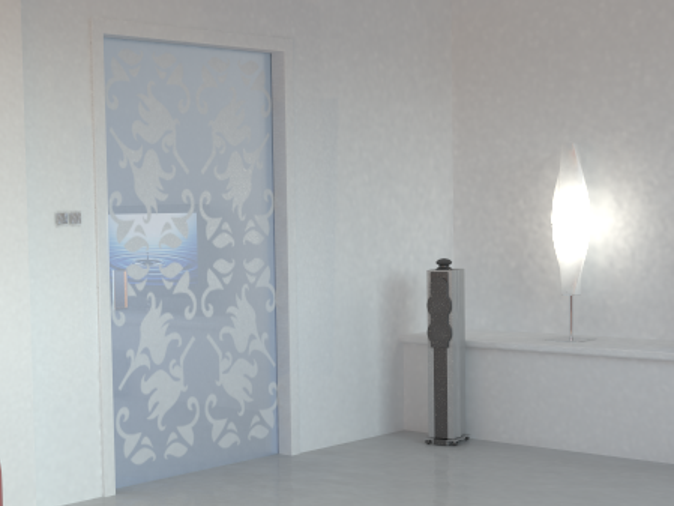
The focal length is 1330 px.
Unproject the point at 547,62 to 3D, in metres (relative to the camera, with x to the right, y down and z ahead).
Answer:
(1.37, -1.25, 9.02)

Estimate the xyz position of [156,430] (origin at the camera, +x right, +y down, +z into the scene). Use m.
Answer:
(-1.02, 1.01, 7.47)

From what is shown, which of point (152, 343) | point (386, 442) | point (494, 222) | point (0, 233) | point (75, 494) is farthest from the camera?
point (494, 222)

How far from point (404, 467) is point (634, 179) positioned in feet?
7.91

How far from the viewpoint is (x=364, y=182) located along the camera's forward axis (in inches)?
345

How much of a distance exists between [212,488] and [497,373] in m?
2.26

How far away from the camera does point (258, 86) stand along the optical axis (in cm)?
810

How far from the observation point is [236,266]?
313 inches

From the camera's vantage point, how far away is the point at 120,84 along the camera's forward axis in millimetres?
7238

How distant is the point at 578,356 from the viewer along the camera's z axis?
8271 mm

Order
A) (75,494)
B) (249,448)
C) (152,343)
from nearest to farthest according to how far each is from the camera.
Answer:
(75,494) < (152,343) < (249,448)

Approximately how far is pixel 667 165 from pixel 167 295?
128 inches

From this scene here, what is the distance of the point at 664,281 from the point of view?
337 inches

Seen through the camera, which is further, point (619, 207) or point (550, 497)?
point (619, 207)

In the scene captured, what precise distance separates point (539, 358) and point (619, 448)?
73 cm

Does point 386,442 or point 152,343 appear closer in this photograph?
point 152,343

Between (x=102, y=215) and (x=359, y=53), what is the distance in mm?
2447

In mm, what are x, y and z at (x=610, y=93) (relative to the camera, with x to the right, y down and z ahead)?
(1722, -1007, 8744)

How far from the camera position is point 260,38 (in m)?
7.94

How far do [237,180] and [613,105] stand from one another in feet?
8.24

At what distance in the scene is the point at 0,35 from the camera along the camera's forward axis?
20.5 ft

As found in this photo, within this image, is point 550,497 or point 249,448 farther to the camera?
point 249,448

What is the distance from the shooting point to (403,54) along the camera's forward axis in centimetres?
906
